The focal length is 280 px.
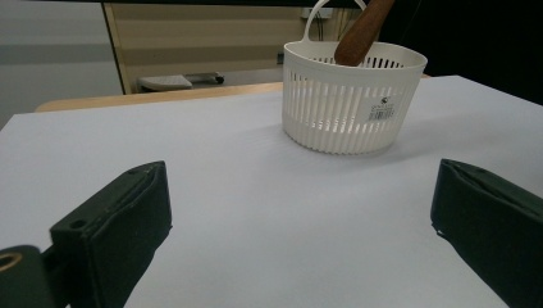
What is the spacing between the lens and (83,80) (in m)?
1.211

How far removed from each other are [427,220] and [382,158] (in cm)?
9.5

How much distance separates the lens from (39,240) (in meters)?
0.198

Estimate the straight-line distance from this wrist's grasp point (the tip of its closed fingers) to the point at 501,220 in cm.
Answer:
6.6

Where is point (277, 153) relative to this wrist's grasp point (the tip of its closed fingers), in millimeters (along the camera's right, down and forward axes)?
(-4, -8, 199)

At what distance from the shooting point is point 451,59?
3.506 ft

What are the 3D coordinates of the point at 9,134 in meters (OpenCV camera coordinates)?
(-0.298, -0.023, 0.313)

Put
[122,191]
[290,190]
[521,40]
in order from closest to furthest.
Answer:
[122,191]
[290,190]
[521,40]

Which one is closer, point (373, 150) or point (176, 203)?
point (176, 203)

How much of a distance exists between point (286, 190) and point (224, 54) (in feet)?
4.367

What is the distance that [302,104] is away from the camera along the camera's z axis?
0.300 meters

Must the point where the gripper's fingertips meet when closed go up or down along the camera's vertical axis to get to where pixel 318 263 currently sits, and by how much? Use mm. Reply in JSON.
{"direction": "down", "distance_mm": 70}

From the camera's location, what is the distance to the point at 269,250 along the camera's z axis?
0.202 metres

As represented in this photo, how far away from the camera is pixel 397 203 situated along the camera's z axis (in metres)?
0.254

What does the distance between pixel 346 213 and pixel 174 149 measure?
0.633ft

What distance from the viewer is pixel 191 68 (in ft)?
4.666

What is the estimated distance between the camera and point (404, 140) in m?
0.353

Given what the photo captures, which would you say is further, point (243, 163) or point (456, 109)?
point (456, 109)

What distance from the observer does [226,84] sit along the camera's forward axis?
2170mm

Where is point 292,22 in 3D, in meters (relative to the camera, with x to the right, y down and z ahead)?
(0.111, -0.701, 1.478)

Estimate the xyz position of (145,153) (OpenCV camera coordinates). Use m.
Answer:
(-0.136, -0.001, 0.298)

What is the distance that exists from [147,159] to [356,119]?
0.220m

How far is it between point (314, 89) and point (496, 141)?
0.888 ft

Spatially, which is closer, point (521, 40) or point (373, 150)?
point (373, 150)

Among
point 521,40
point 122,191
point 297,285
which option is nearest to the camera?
point 122,191

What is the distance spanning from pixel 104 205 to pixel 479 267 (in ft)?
0.313

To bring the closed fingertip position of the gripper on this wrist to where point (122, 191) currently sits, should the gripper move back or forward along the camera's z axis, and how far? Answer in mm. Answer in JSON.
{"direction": "back", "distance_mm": 42}
